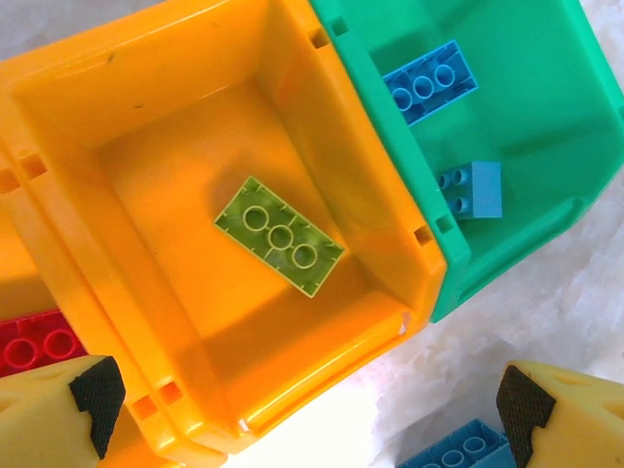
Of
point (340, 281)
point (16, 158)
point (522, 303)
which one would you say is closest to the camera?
point (16, 158)

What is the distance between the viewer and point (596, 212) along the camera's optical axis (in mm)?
274

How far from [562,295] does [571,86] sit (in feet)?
0.483

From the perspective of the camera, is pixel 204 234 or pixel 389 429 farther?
pixel 389 429

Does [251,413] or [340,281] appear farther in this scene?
[340,281]

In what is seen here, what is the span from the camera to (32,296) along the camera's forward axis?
0.191 m

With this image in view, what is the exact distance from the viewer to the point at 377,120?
0.152 m

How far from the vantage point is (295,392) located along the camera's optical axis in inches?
7.11

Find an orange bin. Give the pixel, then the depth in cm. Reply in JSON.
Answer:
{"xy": [147, 117], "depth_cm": 19.6}

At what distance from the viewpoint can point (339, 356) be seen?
184mm

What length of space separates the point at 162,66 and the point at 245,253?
0.102 m

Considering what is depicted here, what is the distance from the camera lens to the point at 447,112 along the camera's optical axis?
245 millimetres

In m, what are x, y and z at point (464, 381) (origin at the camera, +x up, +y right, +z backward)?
(-0.094, 0.104, -0.248)

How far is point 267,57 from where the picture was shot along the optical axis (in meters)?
0.187

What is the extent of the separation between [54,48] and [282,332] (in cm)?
16.5

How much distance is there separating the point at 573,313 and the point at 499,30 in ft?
0.645

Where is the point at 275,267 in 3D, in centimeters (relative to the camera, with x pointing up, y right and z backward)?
(-1.5, -1.5, -19.5)

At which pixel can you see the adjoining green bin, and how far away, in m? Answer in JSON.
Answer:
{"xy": [546, 97], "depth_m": 0.204}

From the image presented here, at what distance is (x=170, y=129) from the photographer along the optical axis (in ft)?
0.677
